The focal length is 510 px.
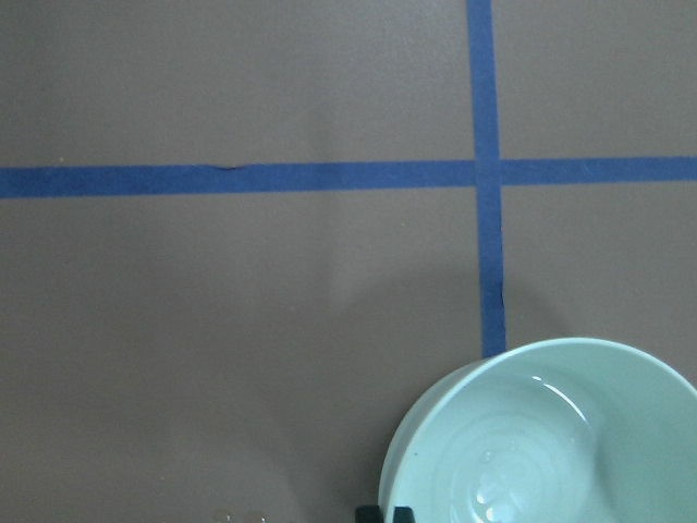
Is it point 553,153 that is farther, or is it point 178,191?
point 553,153

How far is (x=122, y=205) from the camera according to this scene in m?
0.173

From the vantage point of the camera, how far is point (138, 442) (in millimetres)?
178

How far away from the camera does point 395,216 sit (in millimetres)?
188

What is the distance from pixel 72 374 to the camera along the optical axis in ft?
0.569

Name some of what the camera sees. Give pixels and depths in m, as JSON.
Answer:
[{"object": "bowl", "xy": [610, 425], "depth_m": 0.198}]

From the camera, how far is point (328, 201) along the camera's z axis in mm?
184

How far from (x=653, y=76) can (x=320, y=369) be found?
177 mm

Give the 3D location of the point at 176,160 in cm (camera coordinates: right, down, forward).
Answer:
(-6.0, -3.6, 17.6)

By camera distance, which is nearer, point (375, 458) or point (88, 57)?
point (88, 57)

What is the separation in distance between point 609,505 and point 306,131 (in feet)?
0.619

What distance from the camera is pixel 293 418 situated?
0.603ft

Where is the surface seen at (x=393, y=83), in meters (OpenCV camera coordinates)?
(0.017, -0.067, 0.187)

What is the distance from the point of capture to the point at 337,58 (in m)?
0.184

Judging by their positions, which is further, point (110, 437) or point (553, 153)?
point (553, 153)

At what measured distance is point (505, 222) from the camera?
19.5cm

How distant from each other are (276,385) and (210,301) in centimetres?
3.8

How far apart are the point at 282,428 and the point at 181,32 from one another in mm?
144
